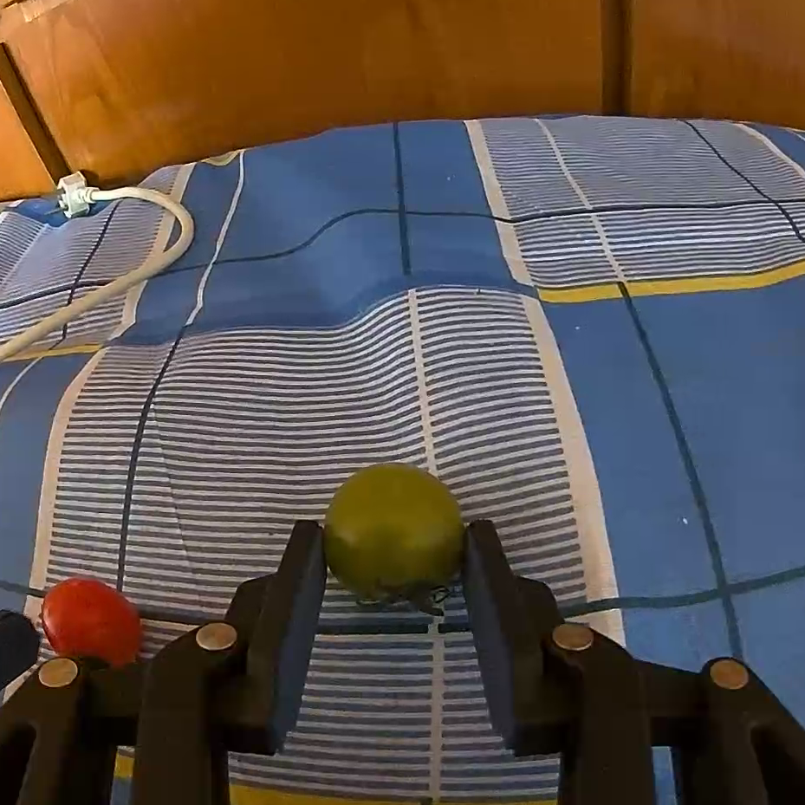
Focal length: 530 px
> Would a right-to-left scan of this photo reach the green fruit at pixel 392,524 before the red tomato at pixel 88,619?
yes
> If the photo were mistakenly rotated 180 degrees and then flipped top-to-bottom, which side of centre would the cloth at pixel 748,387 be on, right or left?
left
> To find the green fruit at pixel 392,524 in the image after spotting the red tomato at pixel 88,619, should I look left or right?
right
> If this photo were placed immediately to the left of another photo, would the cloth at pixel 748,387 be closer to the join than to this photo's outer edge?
yes
